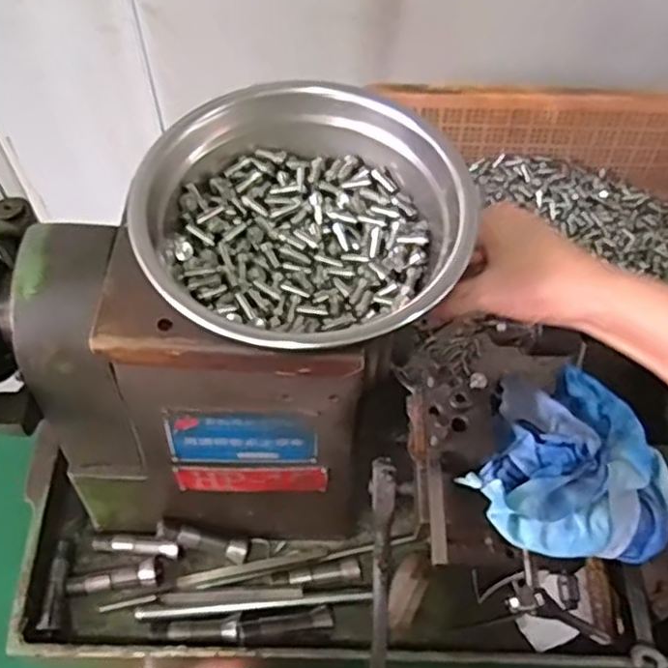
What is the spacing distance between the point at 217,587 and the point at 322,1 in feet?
1.936

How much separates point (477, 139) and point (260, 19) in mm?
262

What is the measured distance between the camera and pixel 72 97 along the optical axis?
868 millimetres

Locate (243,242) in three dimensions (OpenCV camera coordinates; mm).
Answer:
(-51, -51, 403)

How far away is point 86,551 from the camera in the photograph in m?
0.610

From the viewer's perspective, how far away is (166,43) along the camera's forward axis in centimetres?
78.0

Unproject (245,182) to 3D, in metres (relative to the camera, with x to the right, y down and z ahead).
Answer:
(-0.051, -0.086, 0.415)

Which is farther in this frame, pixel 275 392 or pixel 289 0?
pixel 289 0

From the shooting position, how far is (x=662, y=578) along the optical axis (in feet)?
1.843

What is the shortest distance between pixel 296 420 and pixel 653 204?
51.3cm

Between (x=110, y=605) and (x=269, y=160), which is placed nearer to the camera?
(x=269, y=160)

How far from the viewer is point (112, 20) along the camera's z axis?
76.5 centimetres

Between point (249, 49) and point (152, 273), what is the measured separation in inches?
21.08

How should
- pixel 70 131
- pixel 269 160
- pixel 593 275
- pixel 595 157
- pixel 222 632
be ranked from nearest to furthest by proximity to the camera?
1. pixel 593 275
2. pixel 269 160
3. pixel 222 632
4. pixel 595 157
5. pixel 70 131

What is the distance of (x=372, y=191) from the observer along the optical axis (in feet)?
1.366

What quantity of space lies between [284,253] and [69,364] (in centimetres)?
14.9

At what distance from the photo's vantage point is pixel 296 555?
0.605 m

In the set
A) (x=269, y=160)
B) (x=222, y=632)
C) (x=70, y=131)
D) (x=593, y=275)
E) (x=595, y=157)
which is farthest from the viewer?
(x=70, y=131)

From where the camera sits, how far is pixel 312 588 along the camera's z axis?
58.2cm

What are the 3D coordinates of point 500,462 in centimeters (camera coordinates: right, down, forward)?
(9.7, 7.5, 41.6)

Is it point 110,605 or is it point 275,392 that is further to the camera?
point 110,605

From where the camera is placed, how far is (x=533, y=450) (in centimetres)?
41.3

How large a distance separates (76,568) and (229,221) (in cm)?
36.4
